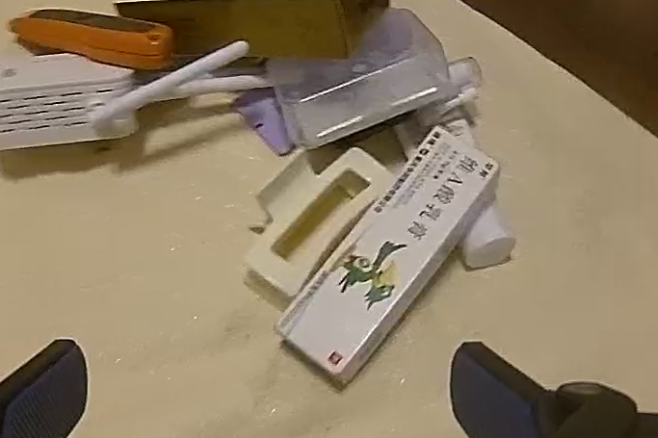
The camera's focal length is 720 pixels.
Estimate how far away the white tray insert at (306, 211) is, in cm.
34.8
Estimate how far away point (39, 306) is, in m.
0.349
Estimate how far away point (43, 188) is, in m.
0.386
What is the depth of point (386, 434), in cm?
31.7
